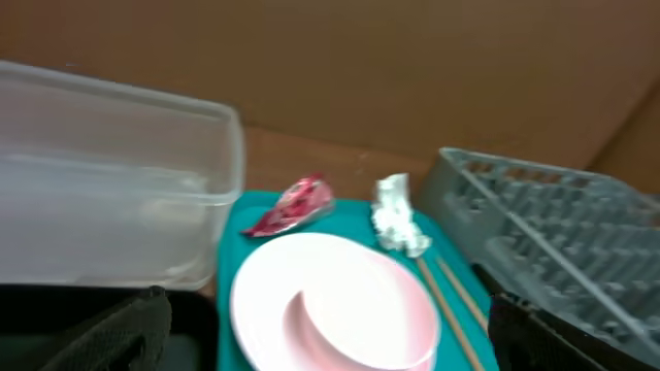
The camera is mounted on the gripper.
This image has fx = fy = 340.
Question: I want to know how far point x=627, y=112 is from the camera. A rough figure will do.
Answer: The camera sees point x=627, y=112 at a depth of 32 inches.

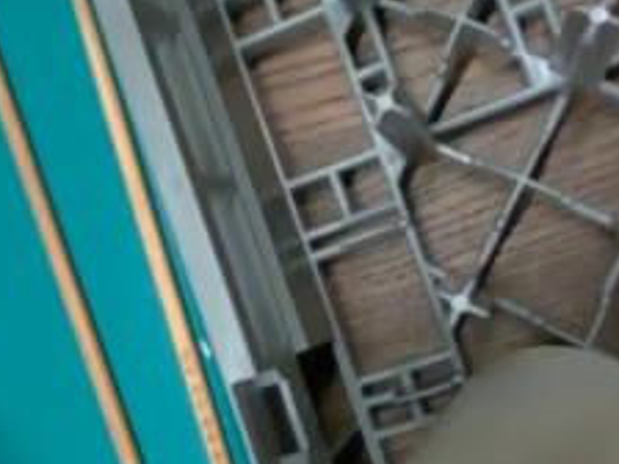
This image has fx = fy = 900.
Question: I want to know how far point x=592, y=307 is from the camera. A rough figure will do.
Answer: The camera sees point x=592, y=307 at a depth of 12 inches.

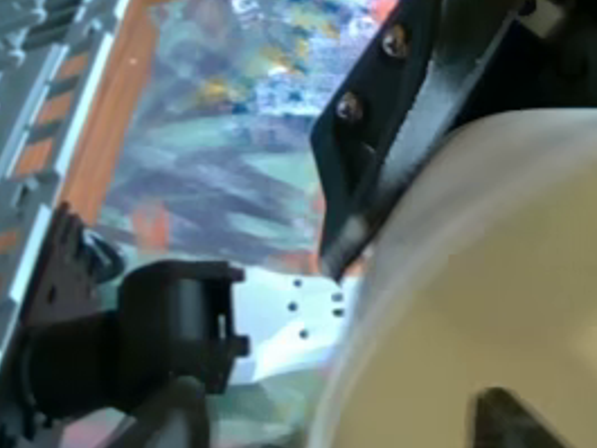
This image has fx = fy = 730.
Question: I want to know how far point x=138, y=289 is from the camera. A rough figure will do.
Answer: The camera sees point x=138, y=289 at a depth of 18 inches.

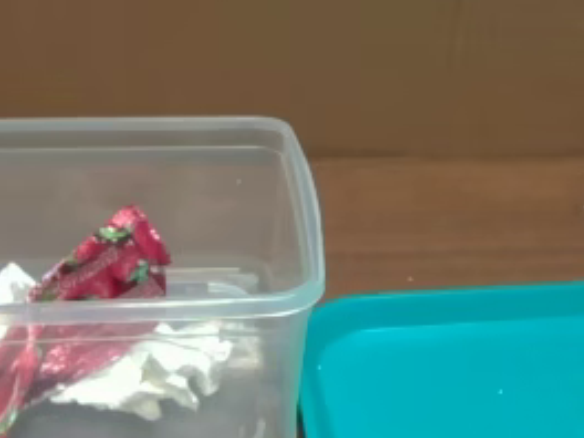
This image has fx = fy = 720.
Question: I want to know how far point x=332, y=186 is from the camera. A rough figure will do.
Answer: The camera sees point x=332, y=186 at a depth of 23 inches.

